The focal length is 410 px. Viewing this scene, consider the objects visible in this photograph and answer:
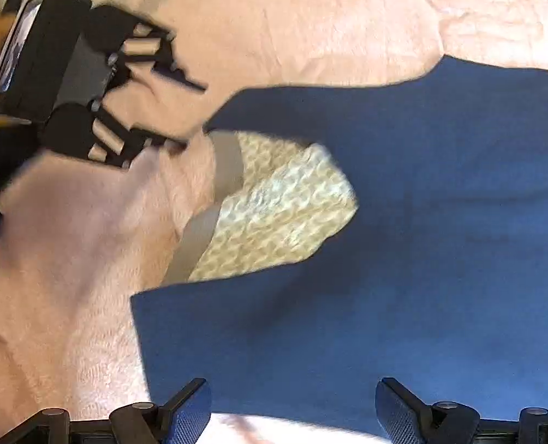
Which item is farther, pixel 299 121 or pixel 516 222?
pixel 299 121

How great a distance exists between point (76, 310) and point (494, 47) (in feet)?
1.665

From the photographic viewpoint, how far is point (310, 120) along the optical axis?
34.2cm

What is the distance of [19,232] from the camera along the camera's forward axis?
35.7cm

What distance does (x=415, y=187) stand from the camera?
282 mm

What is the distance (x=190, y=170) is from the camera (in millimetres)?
340

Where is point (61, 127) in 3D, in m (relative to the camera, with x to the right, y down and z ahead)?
(-0.129, -0.062, 0.219)

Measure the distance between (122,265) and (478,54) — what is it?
0.423 metres

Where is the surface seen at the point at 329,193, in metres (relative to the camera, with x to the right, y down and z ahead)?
(0.039, -0.021, 0.285)

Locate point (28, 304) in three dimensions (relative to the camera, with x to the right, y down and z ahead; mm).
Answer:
(-221, 64, 308)

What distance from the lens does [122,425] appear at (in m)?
0.077

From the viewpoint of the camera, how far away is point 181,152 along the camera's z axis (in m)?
0.355

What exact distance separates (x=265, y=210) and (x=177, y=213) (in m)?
0.081

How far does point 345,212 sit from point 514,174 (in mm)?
136

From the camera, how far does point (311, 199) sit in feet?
0.928

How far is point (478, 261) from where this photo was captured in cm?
23.4

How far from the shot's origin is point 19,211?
0.371m

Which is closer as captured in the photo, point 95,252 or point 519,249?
point 519,249

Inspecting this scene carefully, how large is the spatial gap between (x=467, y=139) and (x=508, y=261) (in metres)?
0.116

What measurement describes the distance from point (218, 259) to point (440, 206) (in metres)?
0.158

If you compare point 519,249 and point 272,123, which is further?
point 272,123
